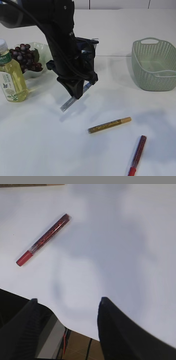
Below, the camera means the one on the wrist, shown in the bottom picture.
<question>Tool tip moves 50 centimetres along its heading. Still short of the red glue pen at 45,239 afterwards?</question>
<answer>no</answer>
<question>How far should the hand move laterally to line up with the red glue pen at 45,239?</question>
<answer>Maybe 0.037 metres to the left.</answer>
